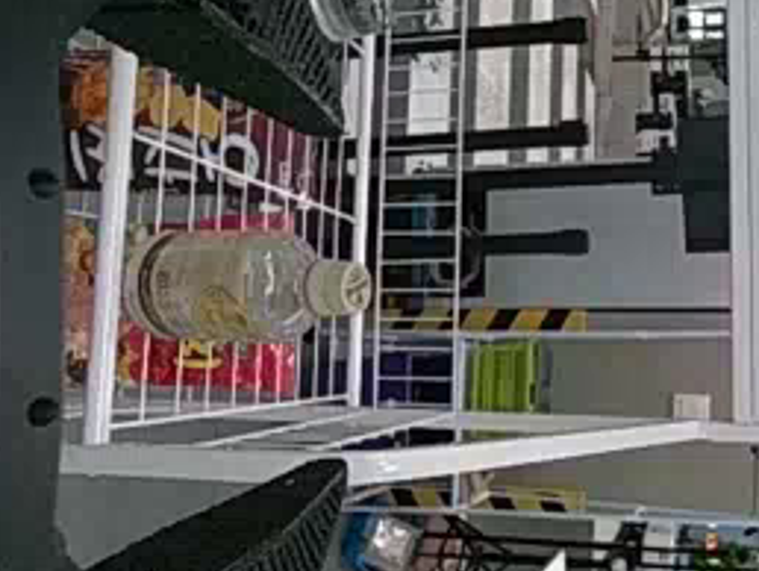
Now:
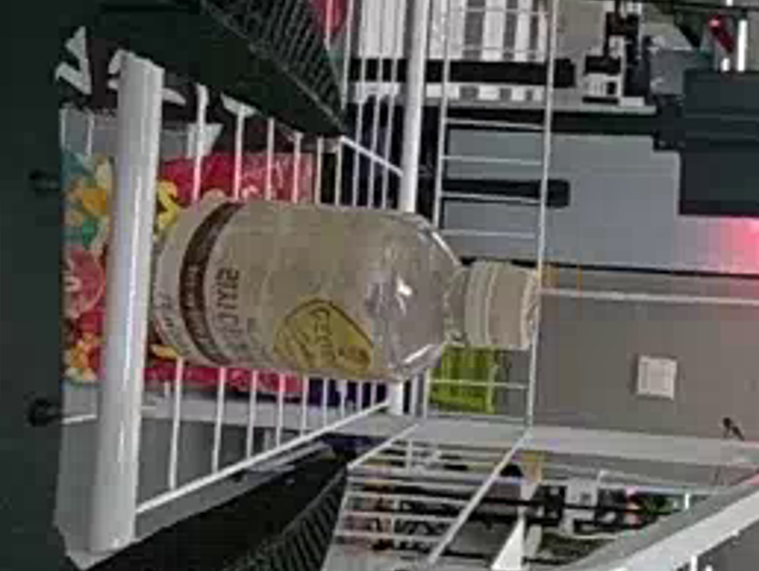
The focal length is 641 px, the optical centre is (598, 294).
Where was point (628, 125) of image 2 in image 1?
[634, 173]
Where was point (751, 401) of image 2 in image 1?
out of view
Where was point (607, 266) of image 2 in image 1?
[639, 308]
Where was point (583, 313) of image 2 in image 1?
[618, 354]
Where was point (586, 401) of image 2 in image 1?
hidden
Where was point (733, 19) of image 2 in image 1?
out of view
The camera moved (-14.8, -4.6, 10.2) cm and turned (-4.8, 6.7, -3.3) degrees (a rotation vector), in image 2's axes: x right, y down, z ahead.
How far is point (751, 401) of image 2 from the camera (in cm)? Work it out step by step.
In image 1: out of view, so can't triangulate
Estimated depth ≈ 204.1 cm
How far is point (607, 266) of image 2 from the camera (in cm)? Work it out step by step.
In image 1: (639, 308)
Lens distortion: small
Without the rotation = (639, 308) rotated by (4.8, -6.7, 3.3) degrees = (565, 254)
Shift in x = 565 - 607 = -42 px
Pixels from centre = 565 - 598 = -33 px
Depth = (focal length · move right - pixels from centre · move ahead) / shift = (641 · (-14.8) - (-33) · 10.2) / (-42) = (-9486.8 - (-336.6)) / (-42) = -9150.2 / (-42) = 217.9 cm
